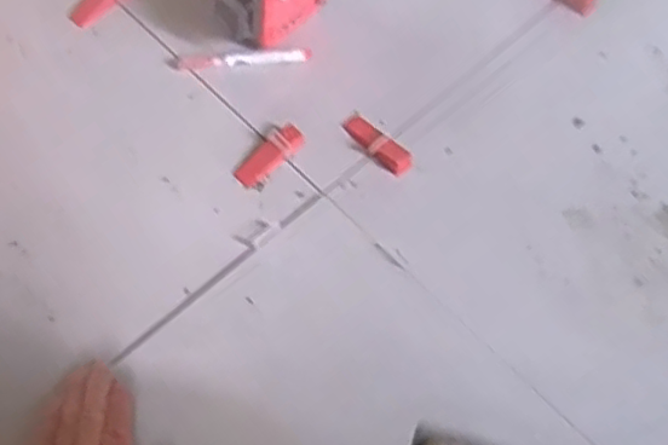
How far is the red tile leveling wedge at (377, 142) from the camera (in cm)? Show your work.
Edge pixels: (344, 121), (408, 170)
Actual size across the view ≈ 7.6 cm
Size in pixels = √((408 - 344)² + (170 - 121)²) = 81 px
Focal length ≈ 710 px
Depth = focal length × actual size / size in pixels = 710 × 7.6 / 81 = 66.6 cm
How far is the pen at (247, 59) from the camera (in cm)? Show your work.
Edge pixels: (170, 64), (309, 53)
Actual size across the view ≈ 13.8 cm
Size in pixels = √((309 - 170)² + (64 - 53)²) = 139 px
Depth = focal length × actual size / size in pixels = 710 × 13.8 / 139 = 70.5 cm
